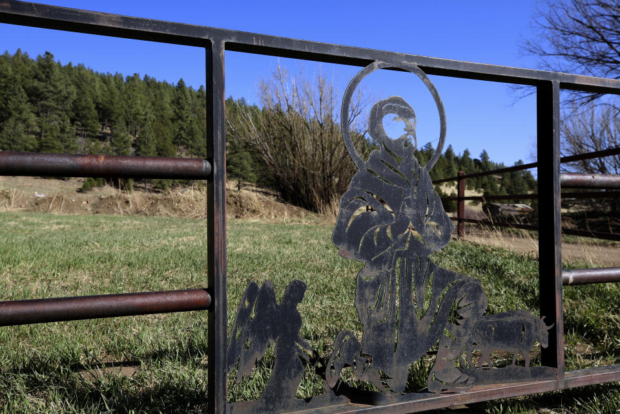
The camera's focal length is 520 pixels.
Question: i need the depth for the ox silhouette near (507, 336)
(Unit: m) Reply in plain English.
Answer: Seen from the camera, the ox silhouette near (507, 336) lies at a depth of 1.71 meters.

Question: Determine the distance from the halo cutout near (351, 93) to the ox silhouette near (507, 336). (Unit: m) Reply in plain English.
Answer: The vector from the halo cutout near (351, 93) to the ox silhouette near (507, 336) has a length of 0.94 meters.

Question: Does point (598, 182) or point (154, 172) sit farther from the camera? Reply in plain English.
Answer: For point (598, 182) versus point (154, 172), the deeper object is point (598, 182).

Question: Can you measure point (217, 275) to point (598, 182), in m? Reply in plain English.
Answer: The straight-line distance between point (217, 275) and point (598, 182) is 1.35 meters.

Question: Depth to the halo cutout, please. (Unit: m) Reply in plain English.
Answer: The camera sees the halo cutout at a depth of 1.60 meters.

Question: So how far away from us is point (217, 275) in this picture, in m? Reply in plain English.
Answer: The range from the camera to point (217, 275) is 1.46 meters.

Question: Can you tell how far point (217, 54) is from the camera, in m? Reply in plain English.
Answer: The z-distance from the camera to point (217, 54) is 1.48 meters.

